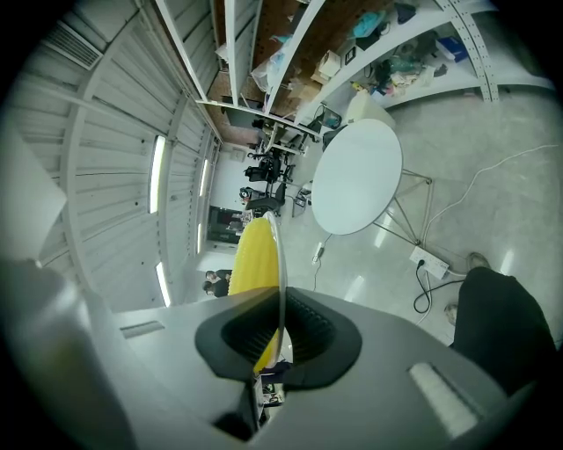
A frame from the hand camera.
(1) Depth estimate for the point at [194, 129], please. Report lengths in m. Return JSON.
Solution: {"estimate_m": 2.74}
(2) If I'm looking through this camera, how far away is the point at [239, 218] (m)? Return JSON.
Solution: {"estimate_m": 4.19}
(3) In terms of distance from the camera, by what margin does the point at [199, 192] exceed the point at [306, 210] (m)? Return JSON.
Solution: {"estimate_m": 1.62}
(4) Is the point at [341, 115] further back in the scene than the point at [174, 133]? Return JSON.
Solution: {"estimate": false}
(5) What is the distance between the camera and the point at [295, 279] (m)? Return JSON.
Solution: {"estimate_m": 2.02}
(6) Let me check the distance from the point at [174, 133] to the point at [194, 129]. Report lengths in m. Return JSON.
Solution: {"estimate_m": 1.37}
